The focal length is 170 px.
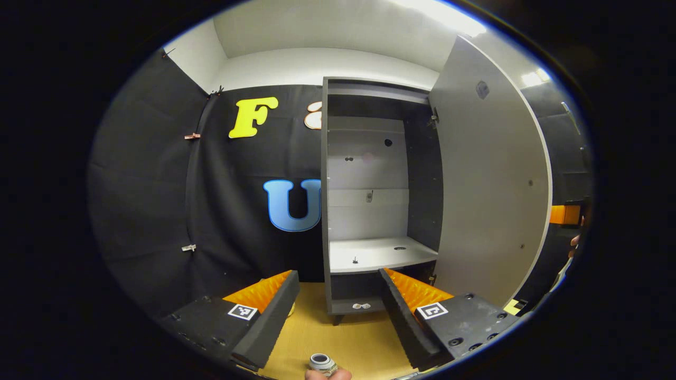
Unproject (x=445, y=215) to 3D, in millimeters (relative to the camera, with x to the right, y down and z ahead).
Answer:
(322, 80, 423)

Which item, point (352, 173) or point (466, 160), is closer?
point (466, 160)

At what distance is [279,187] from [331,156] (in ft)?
1.078

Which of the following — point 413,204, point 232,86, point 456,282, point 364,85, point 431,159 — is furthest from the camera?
point 232,86

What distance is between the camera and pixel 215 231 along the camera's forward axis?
0.755 m

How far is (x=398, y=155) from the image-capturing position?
722 millimetres

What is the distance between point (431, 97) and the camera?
42.3 centimetres

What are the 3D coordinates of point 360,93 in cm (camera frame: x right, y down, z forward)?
(7.2, -34.1, 42.9)

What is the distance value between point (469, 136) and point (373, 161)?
17.40 inches

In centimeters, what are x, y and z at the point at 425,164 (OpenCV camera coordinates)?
(32.4, -11.3, 54.7)

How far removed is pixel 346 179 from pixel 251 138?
0.584 m

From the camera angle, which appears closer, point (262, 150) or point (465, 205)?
point (465, 205)

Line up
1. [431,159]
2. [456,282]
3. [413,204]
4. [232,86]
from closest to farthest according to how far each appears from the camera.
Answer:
[456,282] → [431,159] → [413,204] → [232,86]

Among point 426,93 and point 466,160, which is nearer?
point 466,160

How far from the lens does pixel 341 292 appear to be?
1.788 ft

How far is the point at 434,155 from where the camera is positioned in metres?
0.481

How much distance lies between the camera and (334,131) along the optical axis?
698 millimetres

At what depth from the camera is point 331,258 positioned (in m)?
0.489

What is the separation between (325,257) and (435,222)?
371 mm

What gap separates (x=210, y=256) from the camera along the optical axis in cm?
73.0

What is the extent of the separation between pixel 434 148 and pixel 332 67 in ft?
3.277

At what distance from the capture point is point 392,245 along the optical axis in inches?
23.36

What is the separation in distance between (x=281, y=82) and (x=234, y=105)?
34.9cm
